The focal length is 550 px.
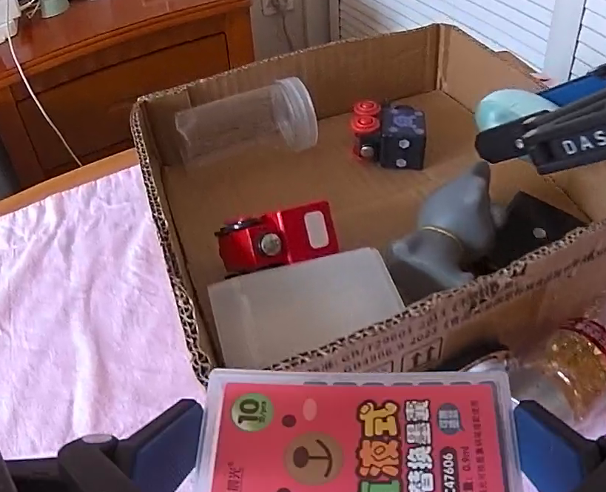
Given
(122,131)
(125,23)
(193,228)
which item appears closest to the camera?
(193,228)

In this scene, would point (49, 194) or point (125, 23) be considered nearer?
point (49, 194)

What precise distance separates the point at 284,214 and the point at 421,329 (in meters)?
0.091

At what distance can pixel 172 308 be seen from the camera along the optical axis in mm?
317

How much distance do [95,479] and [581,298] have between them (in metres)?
0.250

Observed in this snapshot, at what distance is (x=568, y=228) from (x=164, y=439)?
10.39 inches

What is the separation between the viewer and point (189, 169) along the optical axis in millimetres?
387

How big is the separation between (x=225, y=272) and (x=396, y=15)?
956 mm

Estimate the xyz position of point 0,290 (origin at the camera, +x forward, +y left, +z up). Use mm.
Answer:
(338, 209, -27)

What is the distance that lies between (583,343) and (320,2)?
129.8cm

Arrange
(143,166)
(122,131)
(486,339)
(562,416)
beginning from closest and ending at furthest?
(562,416) < (486,339) < (143,166) < (122,131)

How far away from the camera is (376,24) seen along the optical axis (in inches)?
46.26

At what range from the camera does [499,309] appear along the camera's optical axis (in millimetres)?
228

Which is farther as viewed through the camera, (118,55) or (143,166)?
(118,55)

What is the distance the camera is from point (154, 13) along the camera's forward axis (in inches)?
32.70

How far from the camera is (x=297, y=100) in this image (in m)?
0.360

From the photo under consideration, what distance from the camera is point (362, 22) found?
1234 mm

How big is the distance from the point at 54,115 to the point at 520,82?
0.756 m

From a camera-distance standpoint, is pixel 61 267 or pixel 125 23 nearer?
pixel 61 267

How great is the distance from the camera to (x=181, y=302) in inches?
8.57

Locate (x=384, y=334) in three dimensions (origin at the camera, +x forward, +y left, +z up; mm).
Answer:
(202, -30, -33)

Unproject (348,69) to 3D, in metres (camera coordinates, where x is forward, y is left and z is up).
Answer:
(0.405, -0.033, 0.135)

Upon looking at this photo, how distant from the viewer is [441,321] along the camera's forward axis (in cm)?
21.5
